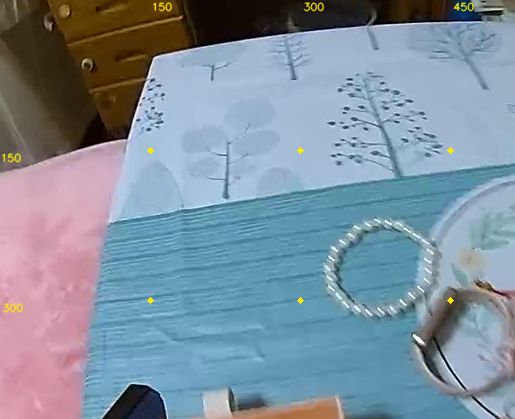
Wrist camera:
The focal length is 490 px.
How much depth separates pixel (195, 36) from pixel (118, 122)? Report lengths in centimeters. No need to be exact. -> 20cm
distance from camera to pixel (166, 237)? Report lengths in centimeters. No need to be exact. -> 36cm
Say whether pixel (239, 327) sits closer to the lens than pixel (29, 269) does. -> Yep
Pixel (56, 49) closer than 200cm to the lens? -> Yep
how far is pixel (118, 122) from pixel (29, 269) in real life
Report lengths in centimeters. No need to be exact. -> 88cm
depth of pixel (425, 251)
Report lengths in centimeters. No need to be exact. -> 30cm
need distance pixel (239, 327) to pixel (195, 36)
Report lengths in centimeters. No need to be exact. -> 100cm
